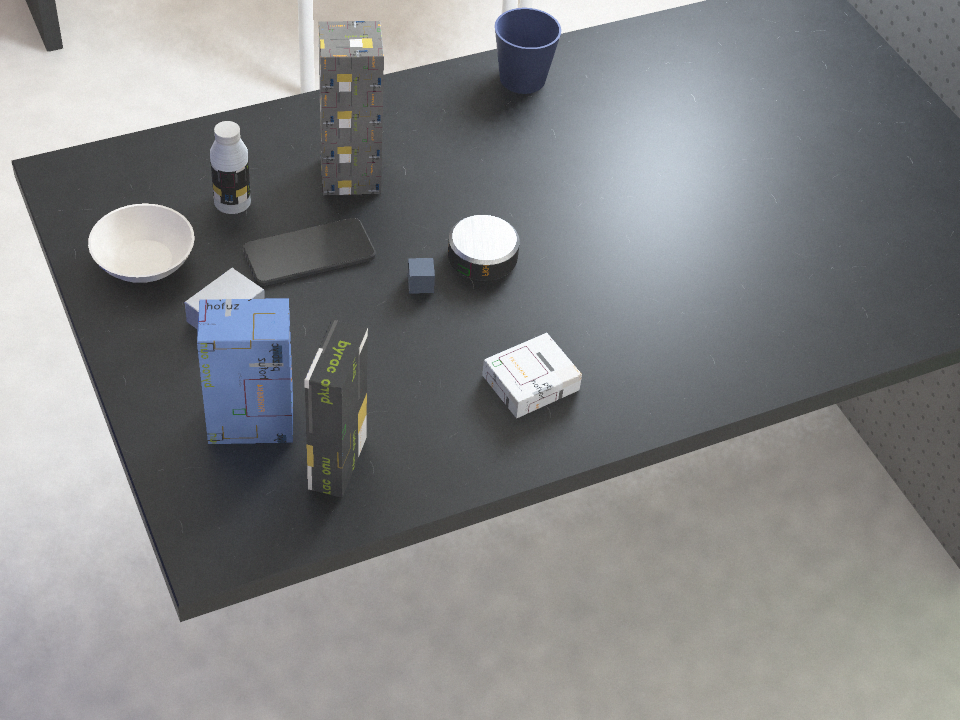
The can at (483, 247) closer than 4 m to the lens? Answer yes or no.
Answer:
yes
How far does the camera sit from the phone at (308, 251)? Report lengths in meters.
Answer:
1.88
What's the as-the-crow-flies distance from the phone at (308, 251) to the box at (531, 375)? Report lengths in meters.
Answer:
0.33
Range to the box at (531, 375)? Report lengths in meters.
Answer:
1.75
